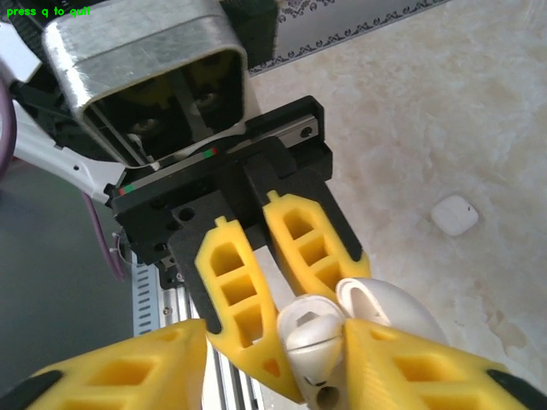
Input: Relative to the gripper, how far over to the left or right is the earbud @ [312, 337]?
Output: Right: 9 millimeters.
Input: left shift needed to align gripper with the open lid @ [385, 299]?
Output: No.
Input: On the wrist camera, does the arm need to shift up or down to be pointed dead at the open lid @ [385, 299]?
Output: Up.
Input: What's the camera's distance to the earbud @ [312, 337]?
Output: About 86 millimeters.
